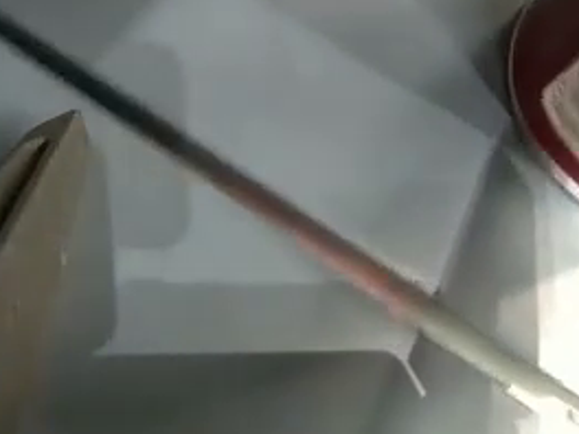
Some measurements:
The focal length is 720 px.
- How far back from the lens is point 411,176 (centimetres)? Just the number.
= 15.7
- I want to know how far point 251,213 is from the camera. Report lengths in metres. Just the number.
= 0.152
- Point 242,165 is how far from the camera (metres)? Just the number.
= 0.154
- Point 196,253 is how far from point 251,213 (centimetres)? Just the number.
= 1.4
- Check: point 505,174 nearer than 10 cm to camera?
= nope
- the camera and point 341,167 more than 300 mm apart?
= nope
